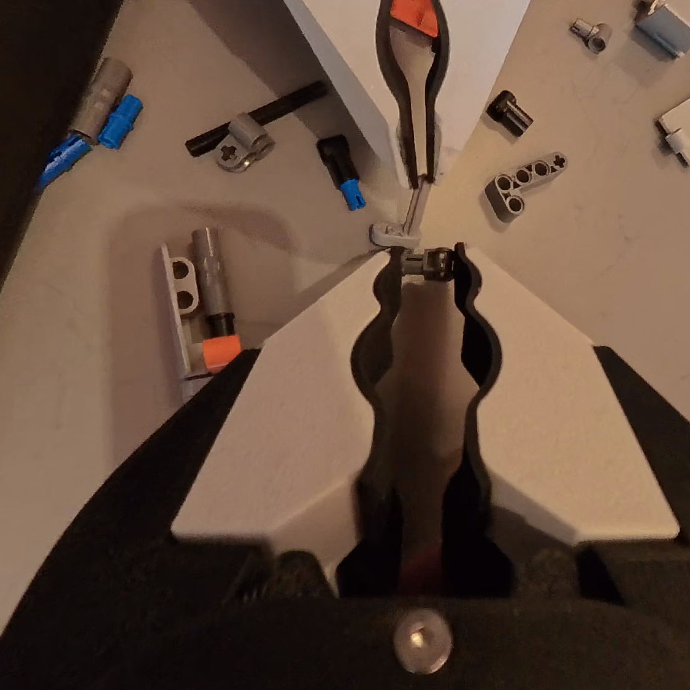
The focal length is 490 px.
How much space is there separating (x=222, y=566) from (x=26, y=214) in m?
0.11

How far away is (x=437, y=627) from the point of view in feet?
0.18

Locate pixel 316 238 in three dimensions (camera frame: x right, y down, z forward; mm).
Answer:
(-7, -33, 151)

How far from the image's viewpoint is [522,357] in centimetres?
8.8

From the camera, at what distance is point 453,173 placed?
0.16 meters

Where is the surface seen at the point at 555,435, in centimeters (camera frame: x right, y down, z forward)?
(3.3, 1.4, 7.4)

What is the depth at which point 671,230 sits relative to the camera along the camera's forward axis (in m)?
0.17

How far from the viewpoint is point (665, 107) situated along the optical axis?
17.6cm

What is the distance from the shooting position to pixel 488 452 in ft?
0.24

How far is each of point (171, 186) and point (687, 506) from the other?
0.14 meters

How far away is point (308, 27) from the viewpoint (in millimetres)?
105

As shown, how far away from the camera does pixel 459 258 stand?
0.12 metres

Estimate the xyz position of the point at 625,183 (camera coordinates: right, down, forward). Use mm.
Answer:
(109, -62, 169)

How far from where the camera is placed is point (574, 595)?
5.6cm
